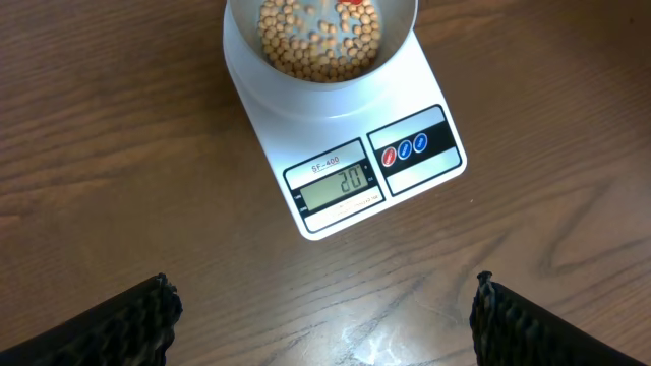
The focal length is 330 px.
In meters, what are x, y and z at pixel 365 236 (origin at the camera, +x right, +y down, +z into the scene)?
(0.032, 0.045, 0.281)

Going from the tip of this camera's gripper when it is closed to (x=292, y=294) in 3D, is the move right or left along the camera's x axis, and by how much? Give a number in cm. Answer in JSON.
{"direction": "left", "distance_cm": 2.8}

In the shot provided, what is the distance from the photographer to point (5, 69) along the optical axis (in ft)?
0.869

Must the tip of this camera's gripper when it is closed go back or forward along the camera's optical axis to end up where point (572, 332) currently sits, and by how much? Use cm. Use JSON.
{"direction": "back", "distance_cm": 2.8}

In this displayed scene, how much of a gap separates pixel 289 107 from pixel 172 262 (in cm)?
15.6

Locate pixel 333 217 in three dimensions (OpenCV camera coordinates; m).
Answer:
(0.004, 0.027, 0.263)

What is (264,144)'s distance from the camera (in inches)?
10.04

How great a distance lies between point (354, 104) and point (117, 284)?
0.771 ft

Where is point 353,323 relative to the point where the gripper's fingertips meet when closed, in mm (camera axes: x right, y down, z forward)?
(22, 83, 179)

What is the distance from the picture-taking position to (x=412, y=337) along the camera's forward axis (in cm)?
27.8

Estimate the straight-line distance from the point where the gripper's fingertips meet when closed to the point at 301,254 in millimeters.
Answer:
183

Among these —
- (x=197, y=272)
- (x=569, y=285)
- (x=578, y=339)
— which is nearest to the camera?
(x=578, y=339)

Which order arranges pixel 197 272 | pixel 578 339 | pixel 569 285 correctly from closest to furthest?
pixel 578 339 < pixel 197 272 < pixel 569 285

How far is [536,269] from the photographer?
0.291 m

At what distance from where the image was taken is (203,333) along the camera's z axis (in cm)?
26.4

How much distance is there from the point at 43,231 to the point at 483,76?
0.394m

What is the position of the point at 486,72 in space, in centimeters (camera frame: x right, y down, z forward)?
(14.5, -10.1, 30.0)

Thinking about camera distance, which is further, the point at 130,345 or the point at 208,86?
the point at 208,86

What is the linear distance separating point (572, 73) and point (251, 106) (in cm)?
29.7

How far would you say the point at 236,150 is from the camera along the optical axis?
276 mm

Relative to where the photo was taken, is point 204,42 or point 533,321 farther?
point 204,42

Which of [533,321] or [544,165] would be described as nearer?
[533,321]

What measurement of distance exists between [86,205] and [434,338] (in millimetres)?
307

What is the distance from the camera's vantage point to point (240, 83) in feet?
0.829

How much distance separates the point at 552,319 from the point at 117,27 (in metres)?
0.344

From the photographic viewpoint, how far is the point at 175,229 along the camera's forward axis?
268mm

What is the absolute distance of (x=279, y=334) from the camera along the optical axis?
0.269m
